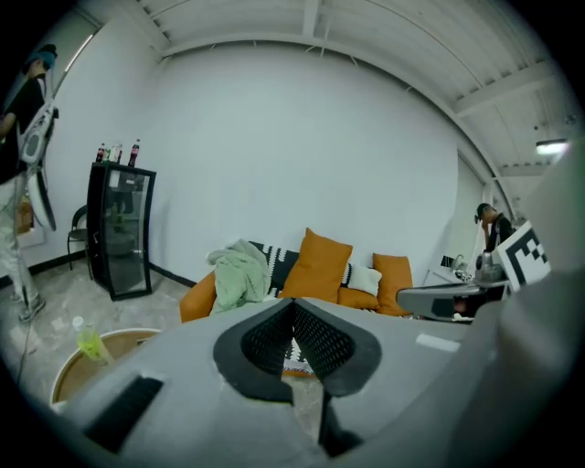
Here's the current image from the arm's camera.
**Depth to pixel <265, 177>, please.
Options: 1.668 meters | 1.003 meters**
1.003 meters

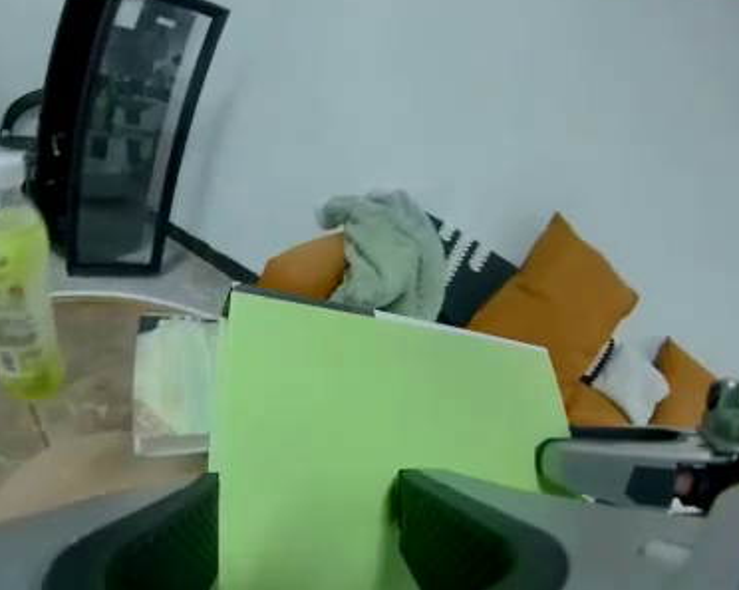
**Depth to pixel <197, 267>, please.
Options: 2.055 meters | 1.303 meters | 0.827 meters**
1.303 meters

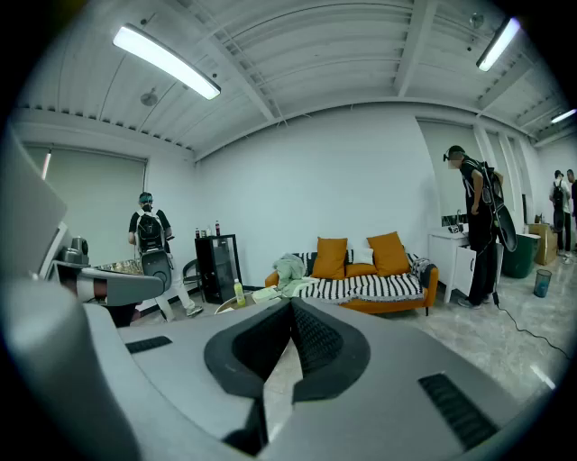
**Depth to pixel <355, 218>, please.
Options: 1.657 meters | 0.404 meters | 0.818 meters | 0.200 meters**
1.657 meters

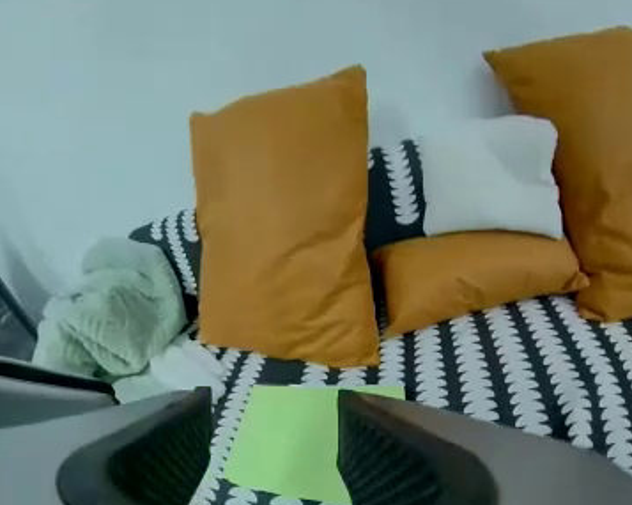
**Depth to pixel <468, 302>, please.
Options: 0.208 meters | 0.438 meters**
0.438 meters

